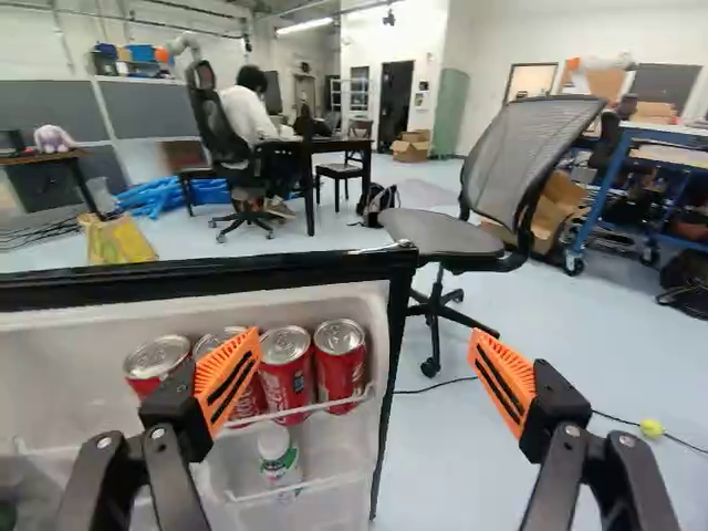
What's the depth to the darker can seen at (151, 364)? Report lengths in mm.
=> 239 mm
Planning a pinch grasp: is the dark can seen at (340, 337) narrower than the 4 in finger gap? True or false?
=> true
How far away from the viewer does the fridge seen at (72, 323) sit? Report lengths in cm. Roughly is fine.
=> 24 cm
